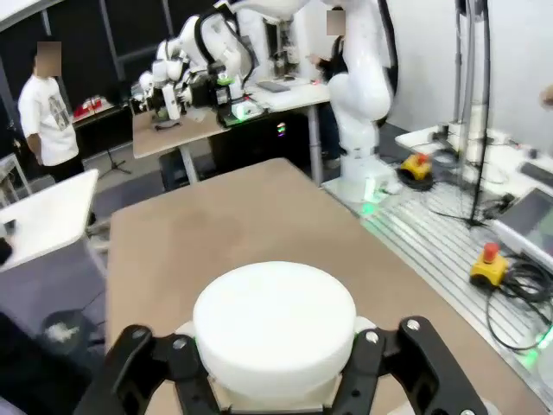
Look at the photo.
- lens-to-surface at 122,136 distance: 406.5cm.
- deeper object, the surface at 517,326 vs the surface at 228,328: The surface at 517,326.
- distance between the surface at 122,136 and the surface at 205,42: 406.7cm.
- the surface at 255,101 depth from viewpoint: 205.4cm.
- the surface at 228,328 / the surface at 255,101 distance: 212.0cm.
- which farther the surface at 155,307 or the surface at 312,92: The surface at 312,92.
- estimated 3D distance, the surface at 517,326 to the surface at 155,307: 78.4cm.
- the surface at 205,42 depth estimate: 62.8cm.
